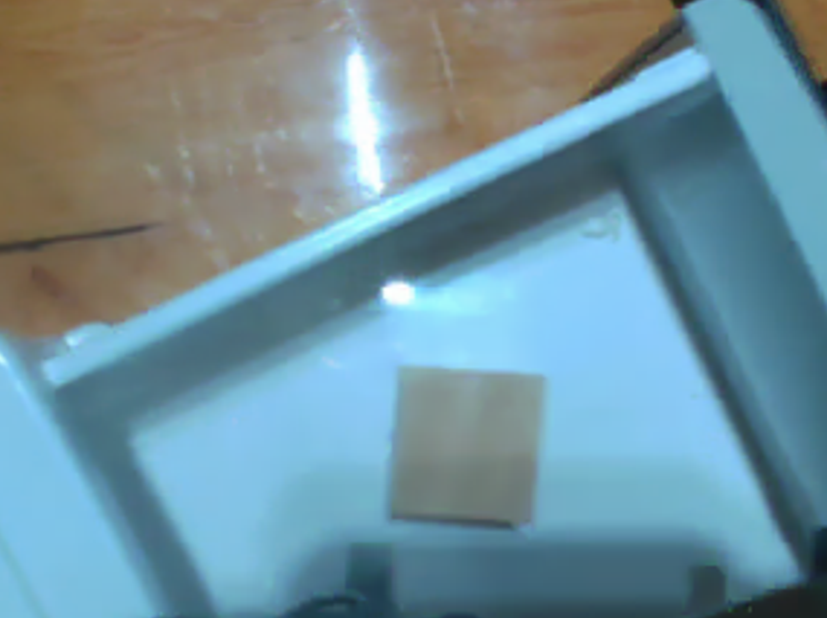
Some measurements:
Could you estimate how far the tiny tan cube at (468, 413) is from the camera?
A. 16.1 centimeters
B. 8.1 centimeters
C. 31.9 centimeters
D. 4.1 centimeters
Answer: C.
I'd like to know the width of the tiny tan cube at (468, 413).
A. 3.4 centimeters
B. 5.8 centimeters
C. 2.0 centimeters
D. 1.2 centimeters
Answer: A.
